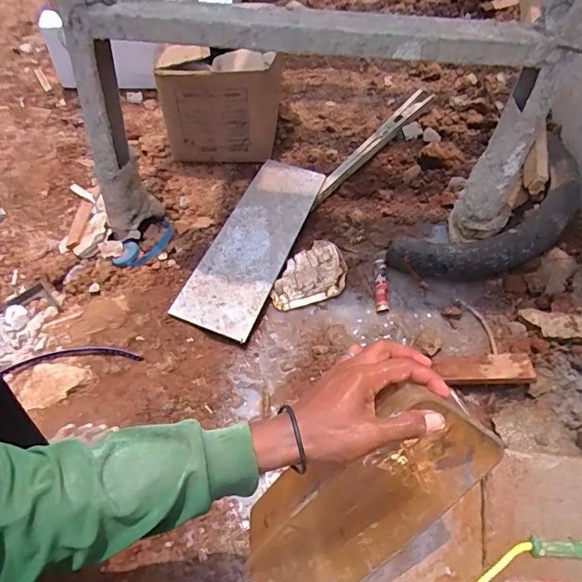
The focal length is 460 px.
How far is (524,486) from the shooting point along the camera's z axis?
0.55m

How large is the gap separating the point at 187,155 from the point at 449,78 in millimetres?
742

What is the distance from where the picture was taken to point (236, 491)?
0.37 metres

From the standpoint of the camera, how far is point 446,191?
0.98 m

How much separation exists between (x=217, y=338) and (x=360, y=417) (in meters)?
0.47

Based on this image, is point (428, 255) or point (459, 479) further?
point (428, 255)

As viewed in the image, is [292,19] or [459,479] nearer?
[459,479]

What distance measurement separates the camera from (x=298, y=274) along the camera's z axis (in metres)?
0.87

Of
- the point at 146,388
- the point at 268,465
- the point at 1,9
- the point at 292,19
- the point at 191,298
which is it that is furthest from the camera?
the point at 1,9

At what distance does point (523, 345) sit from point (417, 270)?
21.5 cm

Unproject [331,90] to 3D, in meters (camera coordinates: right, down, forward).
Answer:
(0.107, -0.531, 1.229)

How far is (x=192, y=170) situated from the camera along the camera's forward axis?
1.06 m

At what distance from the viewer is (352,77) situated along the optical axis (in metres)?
1.27

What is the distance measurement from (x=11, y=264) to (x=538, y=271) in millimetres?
1013

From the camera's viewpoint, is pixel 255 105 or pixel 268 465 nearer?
pixel 268 465

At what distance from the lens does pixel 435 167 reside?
1031mm

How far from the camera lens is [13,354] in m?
0.81

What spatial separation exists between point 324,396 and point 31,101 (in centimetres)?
124.2

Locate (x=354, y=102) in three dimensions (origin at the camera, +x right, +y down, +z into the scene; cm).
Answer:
(16.5, -48.7, 120.1)

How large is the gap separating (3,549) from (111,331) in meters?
0.53

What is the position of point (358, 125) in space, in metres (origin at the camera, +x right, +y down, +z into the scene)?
(0.168, -0.414, 1.159)

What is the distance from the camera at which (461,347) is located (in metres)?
0.79

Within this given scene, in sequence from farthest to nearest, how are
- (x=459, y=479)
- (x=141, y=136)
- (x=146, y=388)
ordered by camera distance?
(x=141, y=136)
(x=146, y=388)
(x=459, y=479)
